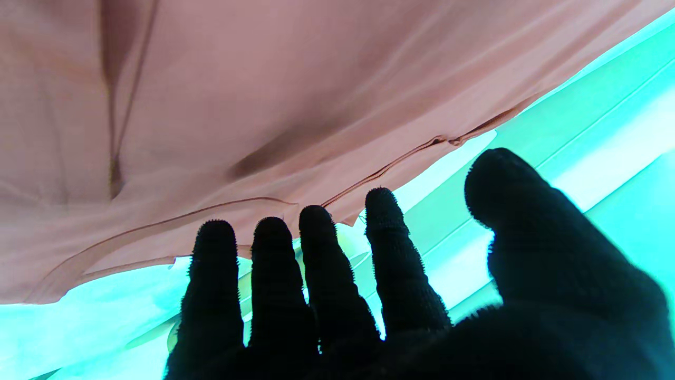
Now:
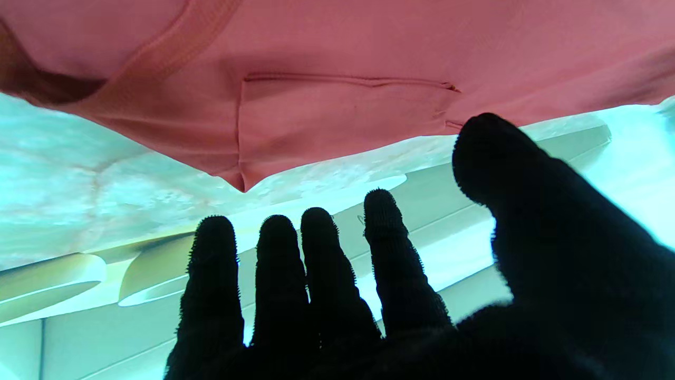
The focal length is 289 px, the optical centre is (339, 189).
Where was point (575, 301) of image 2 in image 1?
on the gripper
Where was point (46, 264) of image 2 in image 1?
hidden
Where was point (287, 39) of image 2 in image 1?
[397, 89]
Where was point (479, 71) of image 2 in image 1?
[560, 26]
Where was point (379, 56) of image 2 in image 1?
[467, 63]
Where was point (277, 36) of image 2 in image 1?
[390, 91]
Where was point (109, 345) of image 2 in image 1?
hidden
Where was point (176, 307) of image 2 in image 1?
hidden
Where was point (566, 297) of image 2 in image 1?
on the gripper
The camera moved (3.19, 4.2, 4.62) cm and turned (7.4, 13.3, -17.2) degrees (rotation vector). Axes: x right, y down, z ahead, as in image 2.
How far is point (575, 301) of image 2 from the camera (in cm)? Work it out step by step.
Same point in image 1: it moves with the camera, so can't triangulate
Depth by eye ≈ 5.2 cm
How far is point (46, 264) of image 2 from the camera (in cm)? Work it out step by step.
Same point in image 1: hidden, so can't triangulate
Depth by eye ≈ 31.7 cm
